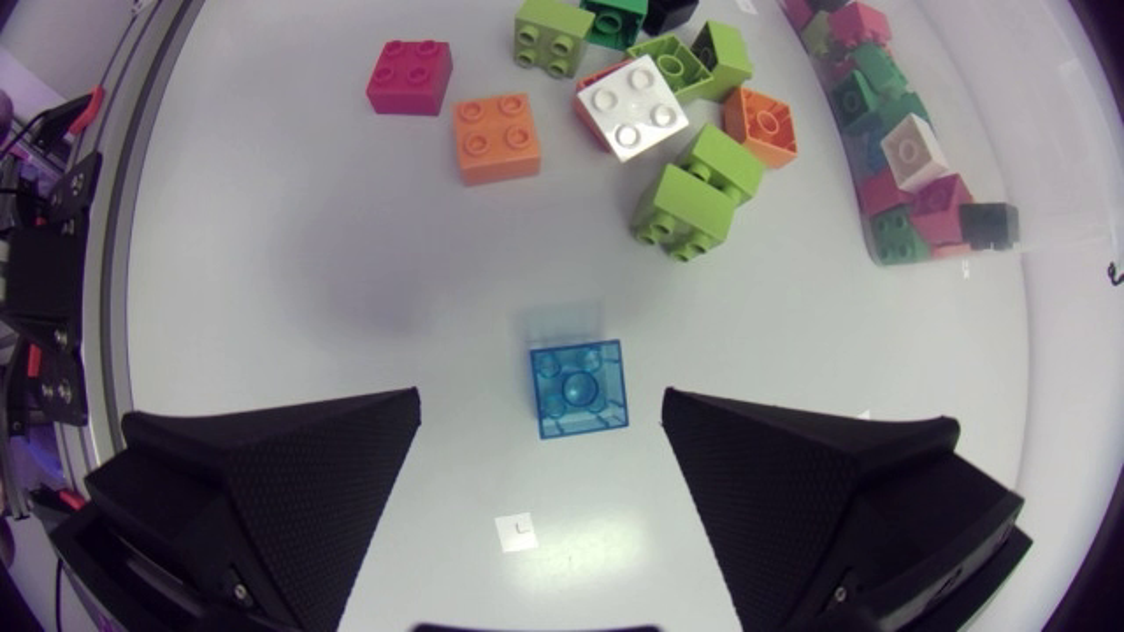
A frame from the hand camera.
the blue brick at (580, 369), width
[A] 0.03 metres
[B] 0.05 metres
[A]
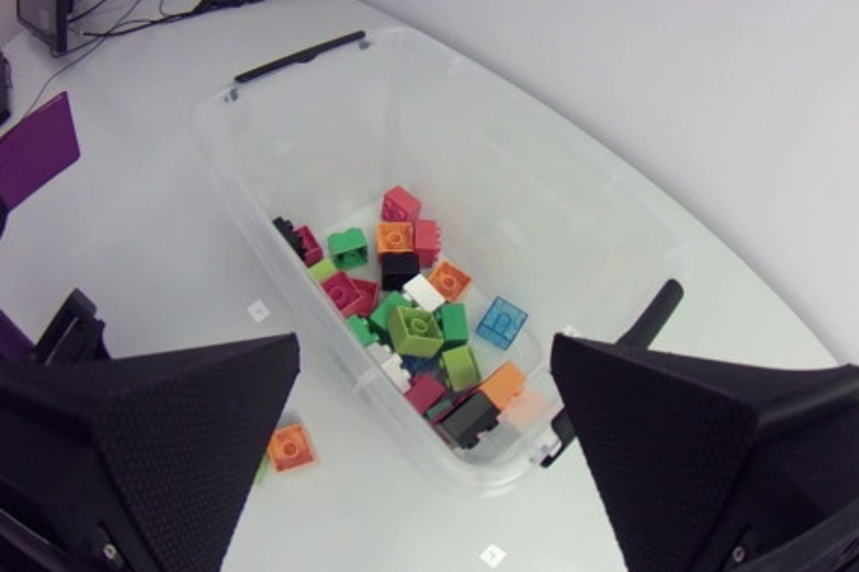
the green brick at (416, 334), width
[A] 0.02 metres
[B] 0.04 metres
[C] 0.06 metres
[B]
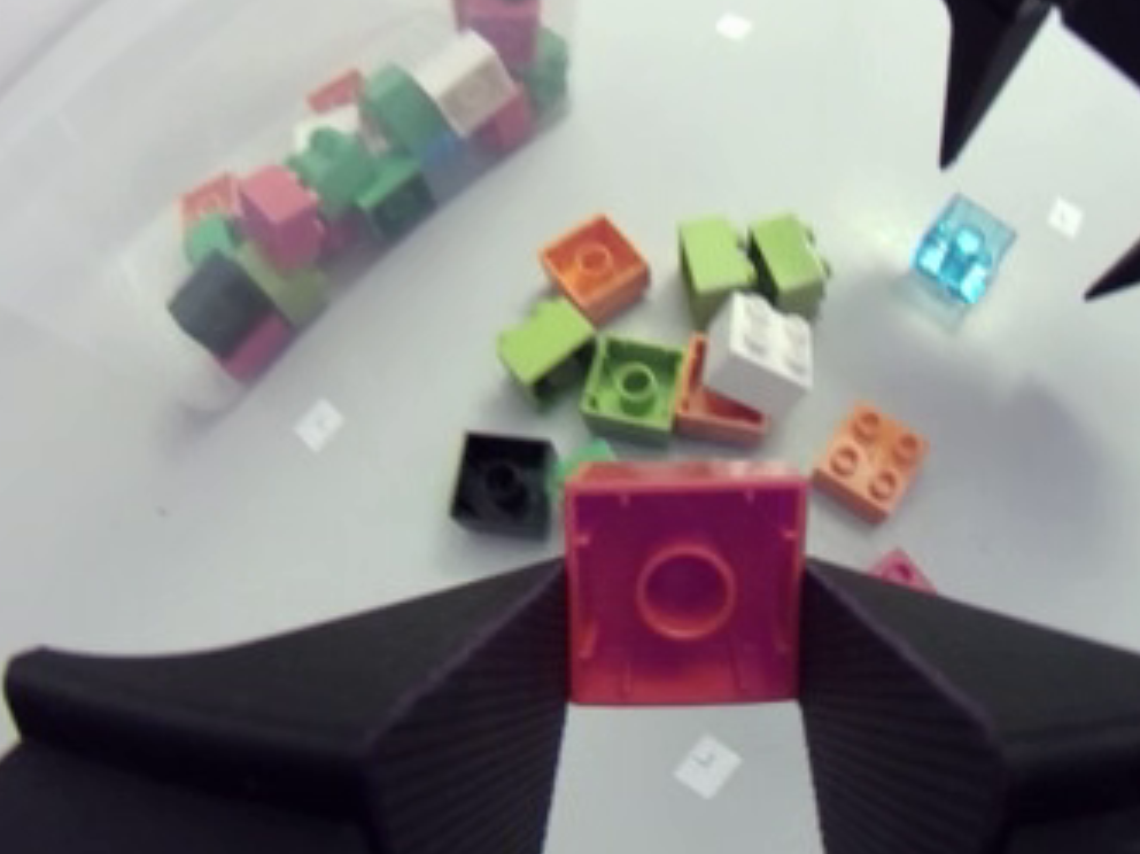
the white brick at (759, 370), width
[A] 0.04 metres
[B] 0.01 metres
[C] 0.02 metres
[A]
